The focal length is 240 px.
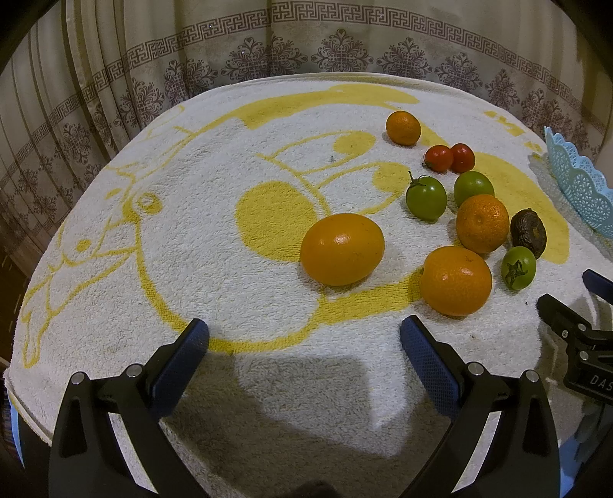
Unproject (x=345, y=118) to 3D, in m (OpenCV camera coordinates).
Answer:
(0.050, -0.161, 0.248)

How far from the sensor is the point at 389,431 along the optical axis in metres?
0.079

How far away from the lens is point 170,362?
69 millimetres

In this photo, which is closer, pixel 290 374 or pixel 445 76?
pixel 290 374

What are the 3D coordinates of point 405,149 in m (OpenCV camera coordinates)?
(0.103, -0.104, 0.206)

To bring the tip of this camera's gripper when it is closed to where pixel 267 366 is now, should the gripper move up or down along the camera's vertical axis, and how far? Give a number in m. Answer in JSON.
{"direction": "down", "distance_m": 0.019}

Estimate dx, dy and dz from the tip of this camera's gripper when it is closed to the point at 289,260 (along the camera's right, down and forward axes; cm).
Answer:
(-0.8, -3.0, 0.5)

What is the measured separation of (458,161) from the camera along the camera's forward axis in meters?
0.173

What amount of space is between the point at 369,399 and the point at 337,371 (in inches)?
0.82

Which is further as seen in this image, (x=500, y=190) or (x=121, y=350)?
(x=500, y=190)

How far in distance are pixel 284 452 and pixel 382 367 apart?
61 mm

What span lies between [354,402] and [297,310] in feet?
0.180

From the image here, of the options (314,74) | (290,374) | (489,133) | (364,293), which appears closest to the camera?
(290,374)

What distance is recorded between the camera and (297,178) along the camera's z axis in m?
0.180

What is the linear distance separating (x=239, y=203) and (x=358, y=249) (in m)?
0.099

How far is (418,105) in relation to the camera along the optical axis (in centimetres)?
28.6

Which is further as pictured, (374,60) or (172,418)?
(374,60)

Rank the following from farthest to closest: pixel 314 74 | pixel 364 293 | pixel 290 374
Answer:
pixel 314 74, pixel 364 293, pixel 290 374

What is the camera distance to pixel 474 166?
18.9 centimetres

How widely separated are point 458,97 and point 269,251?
0.481 meters

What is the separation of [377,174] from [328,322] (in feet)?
0.425

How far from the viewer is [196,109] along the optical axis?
0.306 meters

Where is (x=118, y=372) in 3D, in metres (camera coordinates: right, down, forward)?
(-0.109, 0.071, 0.093)

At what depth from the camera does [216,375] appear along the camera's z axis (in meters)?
0.097

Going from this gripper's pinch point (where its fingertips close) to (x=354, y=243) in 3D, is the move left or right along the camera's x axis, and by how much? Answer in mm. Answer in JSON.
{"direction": "right", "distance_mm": 24}

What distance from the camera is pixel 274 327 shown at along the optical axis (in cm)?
11.3

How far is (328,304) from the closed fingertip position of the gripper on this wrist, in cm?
1.9
